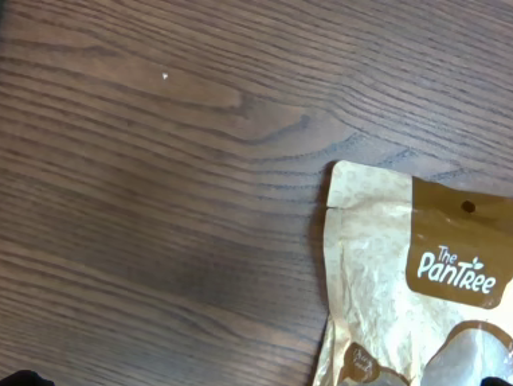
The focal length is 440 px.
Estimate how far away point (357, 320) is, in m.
0.230
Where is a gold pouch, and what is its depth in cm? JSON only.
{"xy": [451, 261], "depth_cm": 22.7}
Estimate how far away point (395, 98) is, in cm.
24.4
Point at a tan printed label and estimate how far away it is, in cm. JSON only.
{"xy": [469, 236], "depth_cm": 22.9}
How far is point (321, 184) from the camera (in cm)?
25.1
